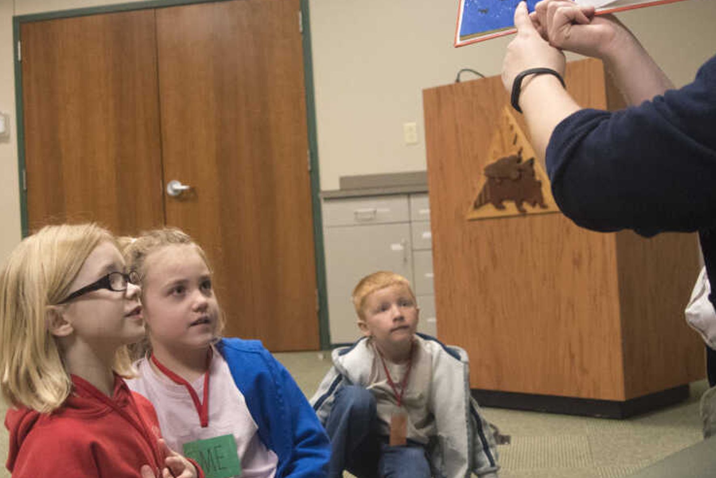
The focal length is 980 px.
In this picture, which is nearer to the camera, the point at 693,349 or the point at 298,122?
the point at 693,349

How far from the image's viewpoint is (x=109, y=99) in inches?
233

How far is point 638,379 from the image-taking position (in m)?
3.65

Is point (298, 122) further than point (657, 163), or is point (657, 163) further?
point (298, 122)

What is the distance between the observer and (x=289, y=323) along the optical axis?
18.9 feet

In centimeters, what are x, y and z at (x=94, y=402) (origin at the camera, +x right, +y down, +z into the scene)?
(-38, 24, 142)

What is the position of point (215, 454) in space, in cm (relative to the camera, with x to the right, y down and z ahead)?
(-25, 38, 173)

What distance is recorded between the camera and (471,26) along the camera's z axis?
1.39 metres

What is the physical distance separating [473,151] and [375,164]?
1911 mm

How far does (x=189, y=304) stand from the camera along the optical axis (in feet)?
5.78

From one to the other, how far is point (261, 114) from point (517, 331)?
2.56 meters

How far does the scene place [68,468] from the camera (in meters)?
1.31

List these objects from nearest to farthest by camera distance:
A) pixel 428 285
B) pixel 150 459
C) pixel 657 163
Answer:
pixel 657 163 → pixel 150 459 → pixel 428 285

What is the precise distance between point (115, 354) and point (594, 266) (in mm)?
2354

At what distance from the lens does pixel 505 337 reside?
384 cm

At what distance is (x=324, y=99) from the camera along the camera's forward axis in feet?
18.9

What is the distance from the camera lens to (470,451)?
8.97 feet

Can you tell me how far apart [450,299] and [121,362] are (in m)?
2.55

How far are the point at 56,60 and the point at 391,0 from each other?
212 cm

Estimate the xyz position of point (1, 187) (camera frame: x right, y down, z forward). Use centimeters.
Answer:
(-227, -33, 609)

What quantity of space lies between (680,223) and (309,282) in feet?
15.9

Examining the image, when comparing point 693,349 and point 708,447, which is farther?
point 693,349

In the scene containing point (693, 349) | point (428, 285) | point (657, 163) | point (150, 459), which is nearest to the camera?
point (657, 163)
